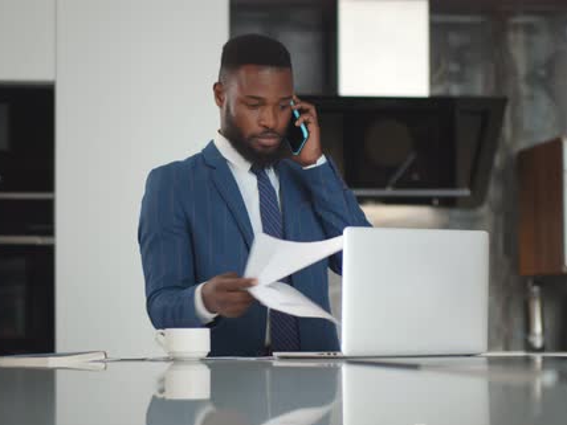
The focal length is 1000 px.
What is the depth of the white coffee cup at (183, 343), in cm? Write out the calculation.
Edges: (155, 339), (210, 338)
Actual span ≈ 9.7 cm
Span in pixels = √((210 - 155)² + (339 - 338)²) = 55 px
Distance = focal length × actual span / span in pixels = 1000 × 9.7 / 55 = 176.4 cm
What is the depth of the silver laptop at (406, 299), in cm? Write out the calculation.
Edges: (340, 291), (488, 291)
Actual span ≈ 25.1 cm
Span in pixels = 488 - 340 = 148 px
Distance = focal length × actual span / span in pixels = 1000 × 25.1 / 148 = 169.6 cm
